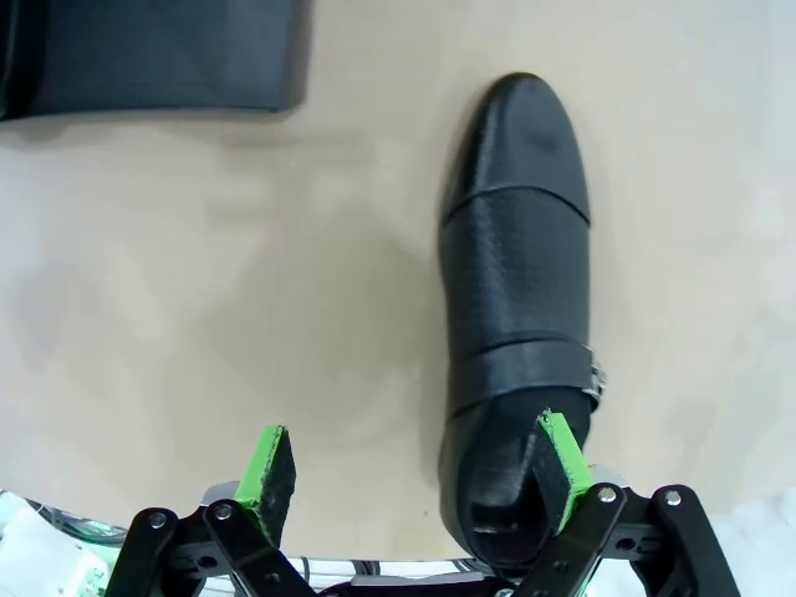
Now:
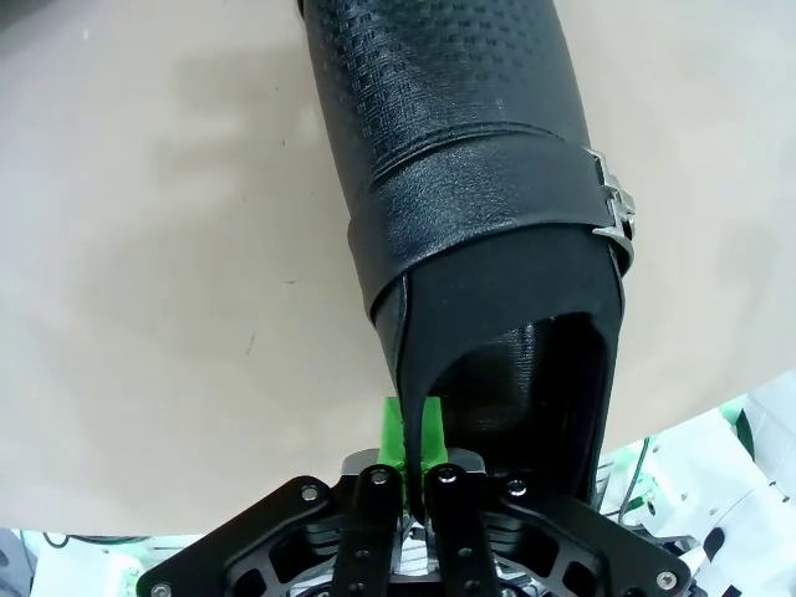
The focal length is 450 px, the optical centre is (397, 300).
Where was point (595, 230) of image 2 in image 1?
[582, 390]
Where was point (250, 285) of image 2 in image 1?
[351, 373]
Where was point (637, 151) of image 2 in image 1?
[618, 343]
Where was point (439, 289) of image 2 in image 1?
[504, 409]
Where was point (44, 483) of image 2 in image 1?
[94, 467]
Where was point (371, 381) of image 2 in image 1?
[406, 457]
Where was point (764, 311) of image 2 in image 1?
[692, 467]
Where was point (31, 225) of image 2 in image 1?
[197, 276]
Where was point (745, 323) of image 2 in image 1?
[675, 474]
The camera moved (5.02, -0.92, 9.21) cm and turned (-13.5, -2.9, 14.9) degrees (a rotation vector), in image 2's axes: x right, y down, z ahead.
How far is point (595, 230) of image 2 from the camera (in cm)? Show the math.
In image 1: (582, 390)
Lens distortion: too large to triangulate
Depth by eye ~ 9.3 cm
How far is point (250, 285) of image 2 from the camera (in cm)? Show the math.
In image 1: (351, 373)
Lens distortion: small
With the camera's turn undone = (351, 373) rotated by (13.5, 2.9, -14.9) degrees = (381, 274)
Disparity in x = 381 - 250 = 131 px
Pixels from centre = 381 - 397 = -16 px
Depth = (focal length * move right - pixels from centre * move ahead) / disparity = (450 * 5.02 - (-16) * 9.21) / 131 = (2259 - (-147.36)) / 131 = 2406.36 / 131 = 18.4 cm
